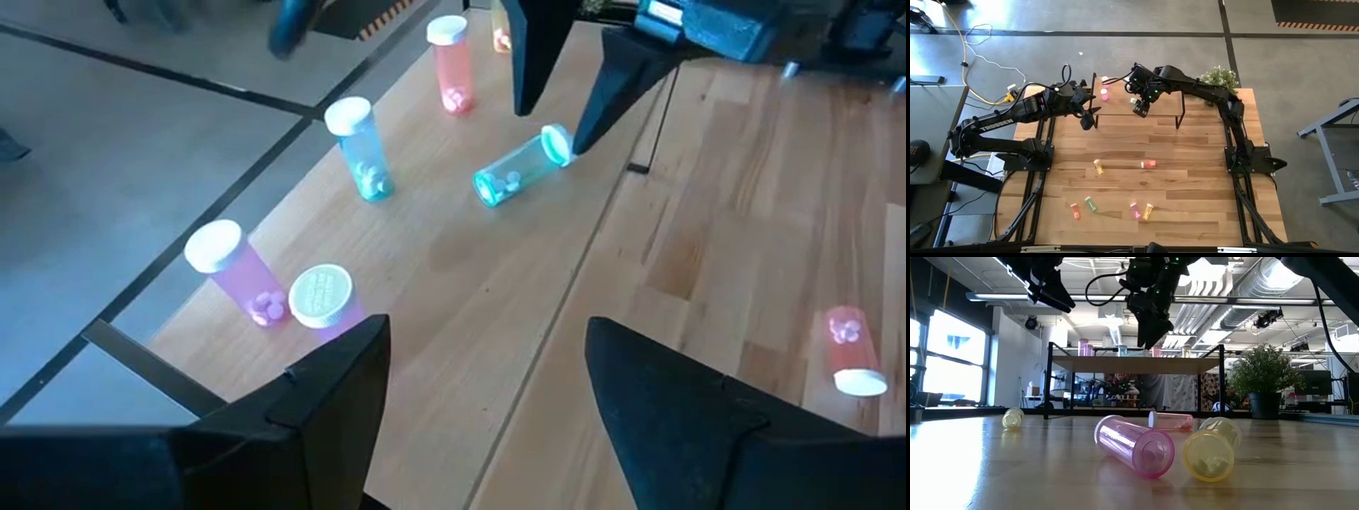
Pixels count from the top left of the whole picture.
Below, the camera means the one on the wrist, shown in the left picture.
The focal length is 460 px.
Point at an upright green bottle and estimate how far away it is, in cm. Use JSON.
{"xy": [359, 147], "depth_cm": 26.3}
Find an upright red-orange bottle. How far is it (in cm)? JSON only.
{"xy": [453, 65], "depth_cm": 31.1}
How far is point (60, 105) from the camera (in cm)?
239.6
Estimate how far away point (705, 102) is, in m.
0.528
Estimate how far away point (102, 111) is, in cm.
230.7
